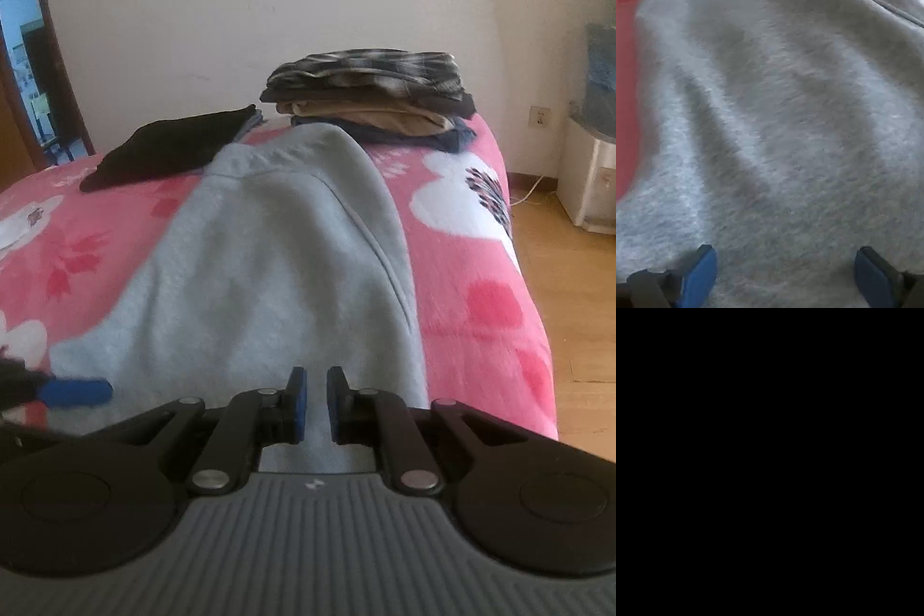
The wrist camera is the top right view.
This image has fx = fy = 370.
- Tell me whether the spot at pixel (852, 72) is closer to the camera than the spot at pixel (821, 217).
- No
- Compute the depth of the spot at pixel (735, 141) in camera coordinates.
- 0.180 meters
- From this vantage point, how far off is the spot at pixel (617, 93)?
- 0.247 meters
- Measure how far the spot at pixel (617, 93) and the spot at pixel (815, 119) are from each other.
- 0.146 meters
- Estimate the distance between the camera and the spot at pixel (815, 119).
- 0.197 meters
